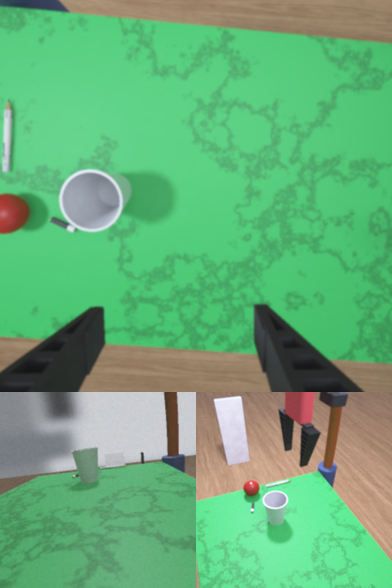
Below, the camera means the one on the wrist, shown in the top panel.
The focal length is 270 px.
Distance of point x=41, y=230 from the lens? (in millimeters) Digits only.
488
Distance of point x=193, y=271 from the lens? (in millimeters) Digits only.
499
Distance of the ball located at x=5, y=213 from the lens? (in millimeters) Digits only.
420
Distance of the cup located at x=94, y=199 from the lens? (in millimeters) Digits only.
454
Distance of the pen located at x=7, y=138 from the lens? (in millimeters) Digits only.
452
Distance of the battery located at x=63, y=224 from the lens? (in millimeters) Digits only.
476
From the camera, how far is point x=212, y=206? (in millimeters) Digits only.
480
